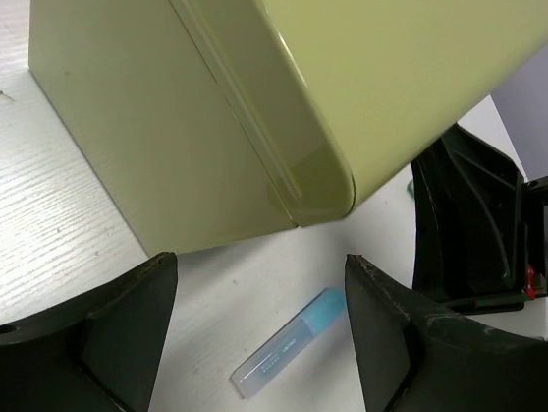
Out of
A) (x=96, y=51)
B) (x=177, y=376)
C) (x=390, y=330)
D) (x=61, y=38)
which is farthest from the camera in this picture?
(x=177, y=376)

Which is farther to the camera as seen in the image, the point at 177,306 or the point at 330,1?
the point at 177,306

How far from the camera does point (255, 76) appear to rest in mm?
107

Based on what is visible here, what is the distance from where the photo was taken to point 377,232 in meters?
0.402

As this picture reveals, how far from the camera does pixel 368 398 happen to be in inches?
4.32

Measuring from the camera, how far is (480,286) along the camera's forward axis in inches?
8.14

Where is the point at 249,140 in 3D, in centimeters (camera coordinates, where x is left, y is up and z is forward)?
(0.8, 2.1, 12.3)

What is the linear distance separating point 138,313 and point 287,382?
0.780 feet

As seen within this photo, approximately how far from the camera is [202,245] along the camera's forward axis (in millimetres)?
195

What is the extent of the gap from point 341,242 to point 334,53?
0.924ft

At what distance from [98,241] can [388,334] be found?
0.220 meters

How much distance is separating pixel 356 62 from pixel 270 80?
0.026 meters

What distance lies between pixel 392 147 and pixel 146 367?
9.8 centimetres

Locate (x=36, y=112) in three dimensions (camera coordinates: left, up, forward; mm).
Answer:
(155, 61, 252)

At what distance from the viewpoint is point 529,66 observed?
571 mm

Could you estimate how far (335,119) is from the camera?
0.333 feet

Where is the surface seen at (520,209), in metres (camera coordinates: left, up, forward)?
(-0.149, -0.002, 0.231)

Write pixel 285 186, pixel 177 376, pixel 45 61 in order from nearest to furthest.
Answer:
pixel 285 186 → pixel 45 61 → pixel 177 376

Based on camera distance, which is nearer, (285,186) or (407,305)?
(407,305)

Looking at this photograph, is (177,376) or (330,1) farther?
(177,376)

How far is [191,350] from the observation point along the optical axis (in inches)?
10.80

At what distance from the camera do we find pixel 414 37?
0.423 ft

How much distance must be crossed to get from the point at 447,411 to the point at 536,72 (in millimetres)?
661
